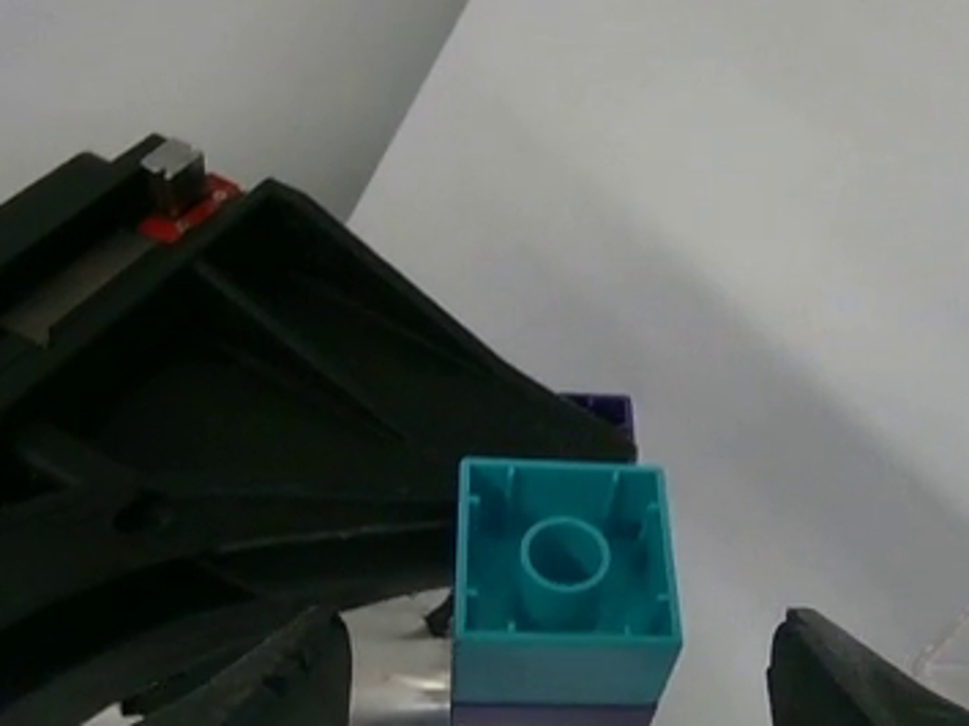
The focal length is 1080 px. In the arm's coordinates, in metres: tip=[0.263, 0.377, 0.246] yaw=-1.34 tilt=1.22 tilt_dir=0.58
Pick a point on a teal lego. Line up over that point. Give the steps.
Teal lego: pixel (566, 582)
Going straight down, the gripper lands at: (578, 636)
Offset right in the image ≈ -0.005 m
Offset up in the image ≈ 0.008 m
Image right, in the arm's axes = (cos(yaw), sin(yaw)) = (cos(-1.34), sin(-1.34)) = (0.229, -0.973)
Image up, in the arm's axes = (-sin(yaw), cos(yaw)) = (0.973, 0.229)
Move = offset right × image right + offset up × image up = -0.005 × (0.229, -0.973) + 0.008 × (0.973, 0.229) = (0.007, 0.007) m
New position = tip + move = (0.263, 0.377) + (0.007, 0.007) = (0.270, 0.384) m
Length of the move = √(0.007² + 0.007²) = 0.010 m
Lined up before the move (within 0.02 m)? 0.010 < 0.02, so yes
